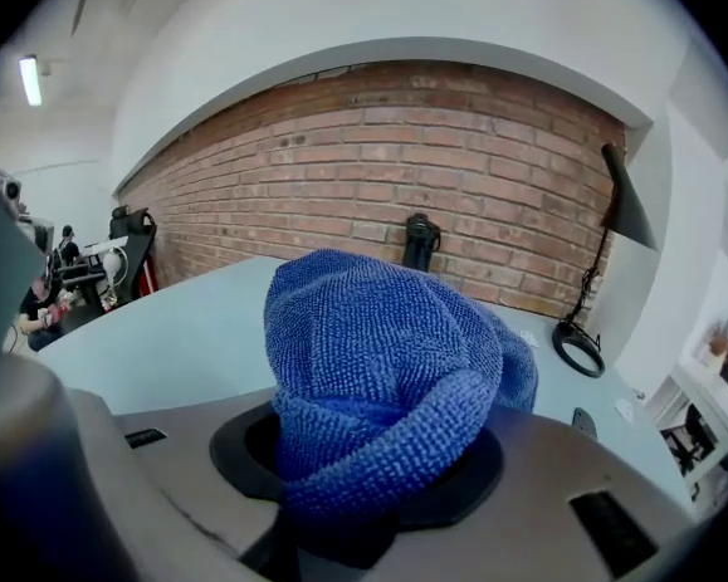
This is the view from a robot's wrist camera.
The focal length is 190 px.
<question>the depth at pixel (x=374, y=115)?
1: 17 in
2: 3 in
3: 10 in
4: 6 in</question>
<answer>1: 17 in</answer>
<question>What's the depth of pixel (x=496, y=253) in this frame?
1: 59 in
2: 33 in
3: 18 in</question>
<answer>3: 18 in</answer>
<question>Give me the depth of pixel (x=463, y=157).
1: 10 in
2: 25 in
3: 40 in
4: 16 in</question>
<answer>4: 16 in</answer>
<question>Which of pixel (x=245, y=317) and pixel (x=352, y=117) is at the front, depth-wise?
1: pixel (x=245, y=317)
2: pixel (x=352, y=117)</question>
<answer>1: pixel (x=245, y=317)</answer>
